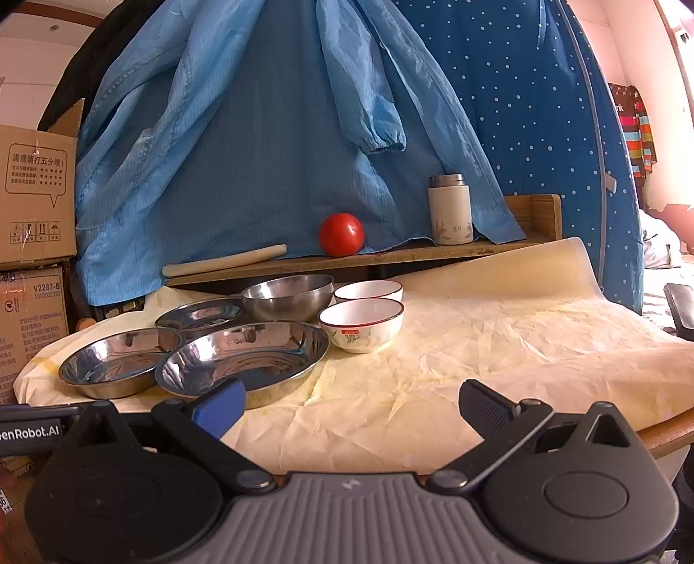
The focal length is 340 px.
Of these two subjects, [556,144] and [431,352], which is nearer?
[431,352]

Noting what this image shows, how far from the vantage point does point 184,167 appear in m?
0.540

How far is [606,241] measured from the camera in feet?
1.559

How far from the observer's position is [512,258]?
1.441ft

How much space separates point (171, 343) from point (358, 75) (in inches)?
16.82

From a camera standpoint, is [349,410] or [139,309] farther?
[139,309]

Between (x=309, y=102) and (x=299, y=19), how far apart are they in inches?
6.90

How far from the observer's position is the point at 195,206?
563mm

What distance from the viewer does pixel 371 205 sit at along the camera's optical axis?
540 mm

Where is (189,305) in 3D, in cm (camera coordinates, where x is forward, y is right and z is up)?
(51.1, -26.3, -3.6)

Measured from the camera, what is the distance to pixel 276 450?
0.584ft

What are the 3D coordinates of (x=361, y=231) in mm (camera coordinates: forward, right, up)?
(514, 22, 78)

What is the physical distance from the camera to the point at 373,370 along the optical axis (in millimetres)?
285

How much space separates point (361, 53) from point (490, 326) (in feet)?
1.400

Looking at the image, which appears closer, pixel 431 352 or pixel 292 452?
pixel 292 452

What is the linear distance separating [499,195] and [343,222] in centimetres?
27.2

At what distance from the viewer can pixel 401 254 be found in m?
0.490
